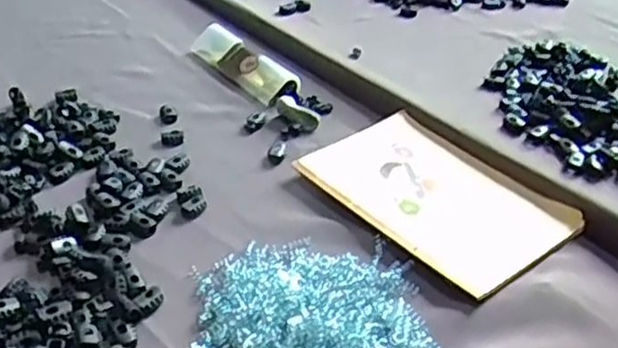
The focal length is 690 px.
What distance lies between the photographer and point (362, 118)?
2.328 feet

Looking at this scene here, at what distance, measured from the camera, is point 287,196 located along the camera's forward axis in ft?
1.995

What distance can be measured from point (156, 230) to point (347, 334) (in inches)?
7.38

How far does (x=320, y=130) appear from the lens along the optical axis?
0.694 metres

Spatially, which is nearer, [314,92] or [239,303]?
[239,303]

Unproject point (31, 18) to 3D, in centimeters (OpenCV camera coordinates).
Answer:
(-36.3, -20.3, 90.3)

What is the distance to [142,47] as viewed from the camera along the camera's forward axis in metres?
0.823

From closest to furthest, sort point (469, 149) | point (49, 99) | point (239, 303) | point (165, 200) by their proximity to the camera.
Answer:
point (239, 303) < point (165, 200) < point (469, 149) < point (49, 99)

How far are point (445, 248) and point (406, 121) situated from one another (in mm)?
186

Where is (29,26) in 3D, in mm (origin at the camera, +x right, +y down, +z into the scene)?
(-349, -184, 864)

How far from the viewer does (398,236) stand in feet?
1.794

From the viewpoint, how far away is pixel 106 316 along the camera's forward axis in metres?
0.470

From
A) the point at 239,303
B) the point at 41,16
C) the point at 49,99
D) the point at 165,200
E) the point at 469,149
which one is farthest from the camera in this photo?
the point at 41,16

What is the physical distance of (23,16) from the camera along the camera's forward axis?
0.914 m

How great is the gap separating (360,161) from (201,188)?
0.148 m

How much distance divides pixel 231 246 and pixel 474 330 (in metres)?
0.194

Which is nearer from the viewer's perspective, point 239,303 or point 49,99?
point 239,303

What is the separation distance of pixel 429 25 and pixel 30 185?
0.520 metres

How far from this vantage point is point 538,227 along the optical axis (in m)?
0.569

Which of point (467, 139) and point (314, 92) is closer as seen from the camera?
point (467, 139)

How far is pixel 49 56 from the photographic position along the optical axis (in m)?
0.787

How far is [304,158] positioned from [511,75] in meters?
0.263

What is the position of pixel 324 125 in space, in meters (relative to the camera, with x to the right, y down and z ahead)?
(0.016, -0.049, 0.703)
